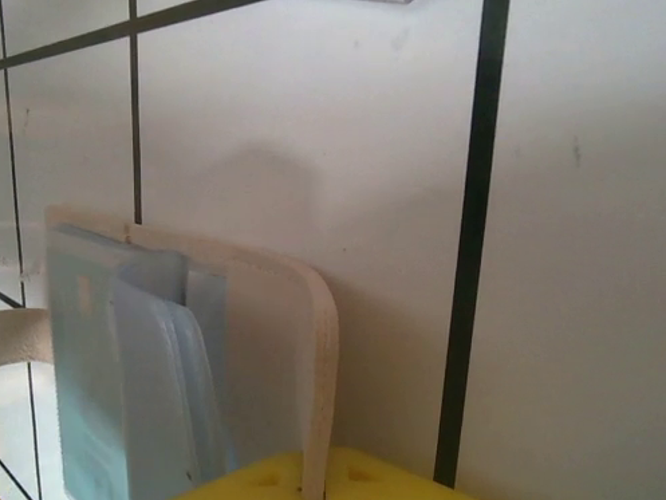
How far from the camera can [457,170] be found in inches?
3.20

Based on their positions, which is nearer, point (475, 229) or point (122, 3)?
point (475, 229)

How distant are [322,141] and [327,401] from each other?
4.7 centimetres

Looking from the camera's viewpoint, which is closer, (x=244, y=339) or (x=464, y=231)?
(x=464, y=231)

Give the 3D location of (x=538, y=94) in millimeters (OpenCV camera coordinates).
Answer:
(27, -21, 73)

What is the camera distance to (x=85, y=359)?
15.9 centimetres

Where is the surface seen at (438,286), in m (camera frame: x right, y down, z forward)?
(0.017, 0.006, 0.085)

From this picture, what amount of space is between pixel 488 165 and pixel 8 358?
0.202 metres

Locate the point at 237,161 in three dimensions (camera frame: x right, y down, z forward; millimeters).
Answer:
(-21, -19, 115)

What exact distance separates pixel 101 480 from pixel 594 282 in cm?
15.6

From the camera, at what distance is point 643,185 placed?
6.6 cm

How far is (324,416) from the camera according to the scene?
86 millimetres

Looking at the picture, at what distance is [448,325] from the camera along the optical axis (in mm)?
84

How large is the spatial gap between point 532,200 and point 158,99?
9.7 cm

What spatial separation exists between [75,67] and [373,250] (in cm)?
12.4

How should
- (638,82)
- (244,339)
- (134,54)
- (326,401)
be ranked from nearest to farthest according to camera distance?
(638,82) → (326,401) → (244,339) → (134,54)

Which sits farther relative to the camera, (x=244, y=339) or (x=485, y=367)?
(x=244, y=339)

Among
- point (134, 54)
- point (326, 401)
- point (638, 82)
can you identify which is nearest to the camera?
point (638, 82)

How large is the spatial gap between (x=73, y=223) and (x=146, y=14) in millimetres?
75

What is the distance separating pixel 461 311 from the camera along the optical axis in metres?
0.083

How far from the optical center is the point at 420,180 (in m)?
0.086

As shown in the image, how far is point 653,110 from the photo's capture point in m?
0.064

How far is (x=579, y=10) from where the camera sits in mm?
69
